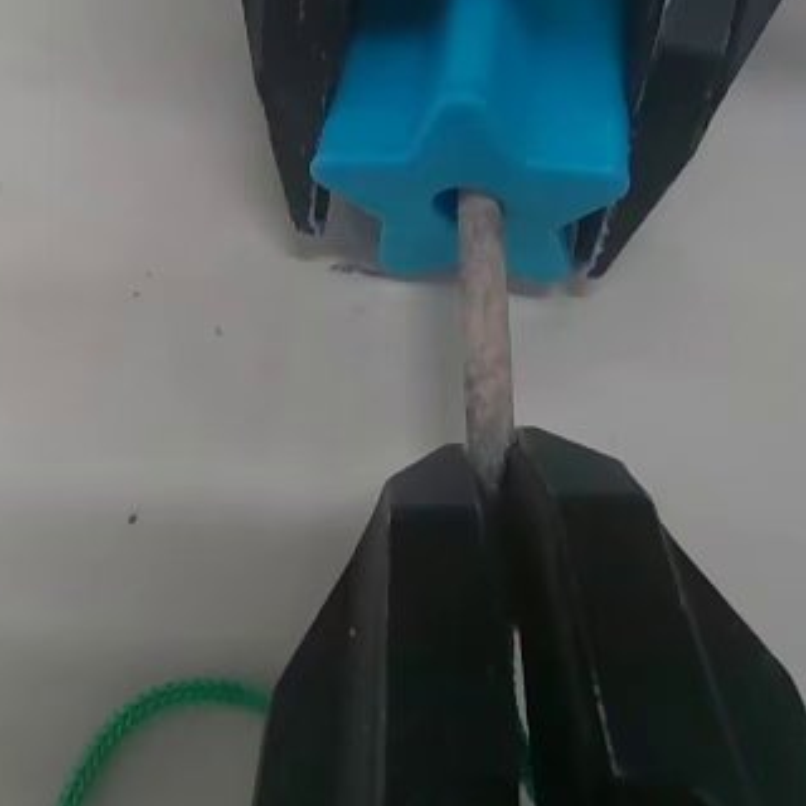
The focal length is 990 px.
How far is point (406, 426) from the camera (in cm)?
11.7
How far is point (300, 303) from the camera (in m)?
0.122
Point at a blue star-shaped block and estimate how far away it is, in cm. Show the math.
Pixel: (482, 81)
Edges: (345, 57), (627, 142)
Size in the image = √((627 − 345)² + (142 − 57)²) = 295 px
Physical size ≈ 3.1 cm
Distance from the camera = focal length × physical size ÷ size in the image = 990 × 3.1 ÷ 295 = 10.4 cm
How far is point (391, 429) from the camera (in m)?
0.117
